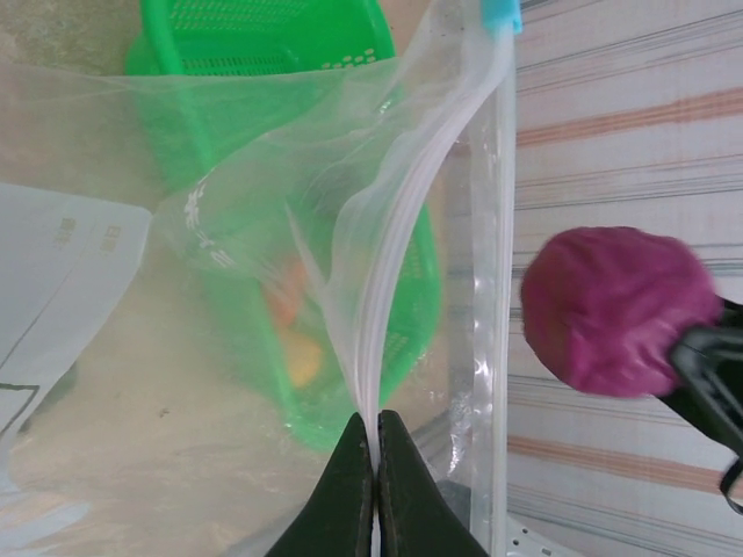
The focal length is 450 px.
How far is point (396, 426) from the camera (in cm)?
8.6
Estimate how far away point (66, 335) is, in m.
0.298
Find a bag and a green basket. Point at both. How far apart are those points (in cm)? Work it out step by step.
Bag: at (200, 308), depth ≈ 37.3 cm
Green basket: at (192, 37), depth ≈ 34.6 cm
Difference across the image ≈ 21.0 cm
Depth difference = 37.3 − 34.6 = 2.7 cm
Straight-line distance = √(difference across the image² + depth difference²) = √(21.0² + 2.7²) = 21.2 cm
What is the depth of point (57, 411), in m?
0.290
